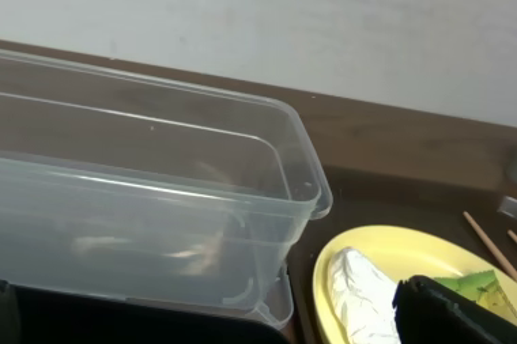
Q: In this image, how far are the gripper's fingertips from the yellow plate @ [408, 253]?
A: 33 centimetres.
